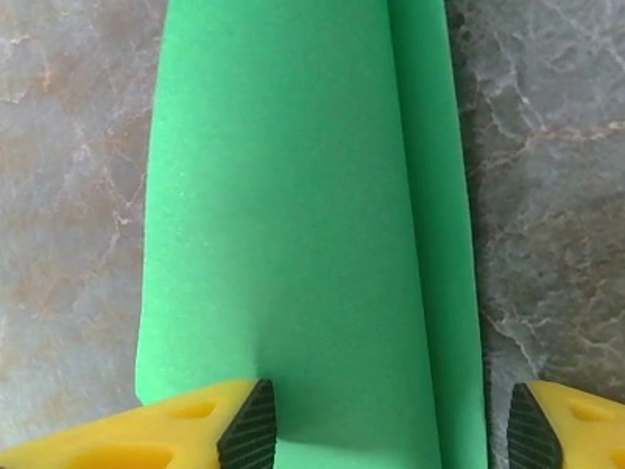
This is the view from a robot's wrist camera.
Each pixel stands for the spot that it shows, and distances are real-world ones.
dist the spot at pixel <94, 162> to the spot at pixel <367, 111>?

Roughly 15.6 centimetres

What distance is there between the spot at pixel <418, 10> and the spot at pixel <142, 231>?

Roughly 13.6 centimetres

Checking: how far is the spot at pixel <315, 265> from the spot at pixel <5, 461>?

Roughly 4.2 centimetres

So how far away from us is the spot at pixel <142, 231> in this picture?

Roughly 19.5 centimetres

